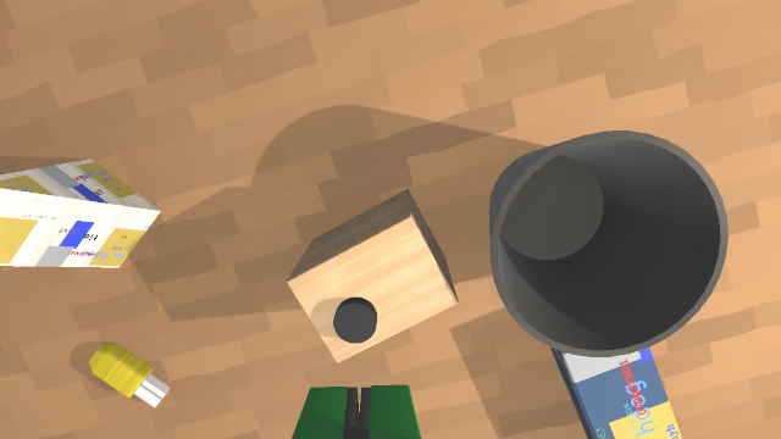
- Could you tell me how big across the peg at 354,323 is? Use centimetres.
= 2
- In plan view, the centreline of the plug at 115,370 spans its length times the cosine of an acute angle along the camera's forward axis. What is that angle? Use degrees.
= 55
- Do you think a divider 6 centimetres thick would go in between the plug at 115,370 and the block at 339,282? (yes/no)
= Yes.
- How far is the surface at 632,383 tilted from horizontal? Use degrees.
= 0
